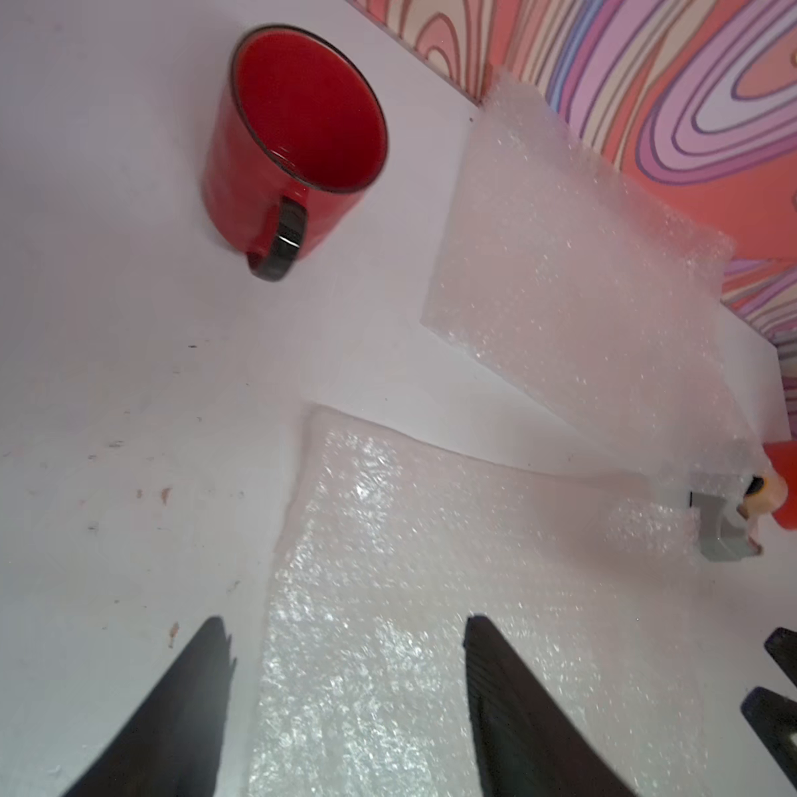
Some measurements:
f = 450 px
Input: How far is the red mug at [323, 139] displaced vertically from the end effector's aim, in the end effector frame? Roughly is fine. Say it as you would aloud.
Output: Up ninety-four millimetres.
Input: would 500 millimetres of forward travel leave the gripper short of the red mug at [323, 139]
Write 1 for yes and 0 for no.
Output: 0
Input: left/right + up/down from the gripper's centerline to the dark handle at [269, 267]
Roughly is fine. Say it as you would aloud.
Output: Left thirty-seven millimetres / up forty millimetres.
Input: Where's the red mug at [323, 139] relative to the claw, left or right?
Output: Left.
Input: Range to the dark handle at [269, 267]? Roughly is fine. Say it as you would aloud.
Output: Two hundred twenty-four millimetres.
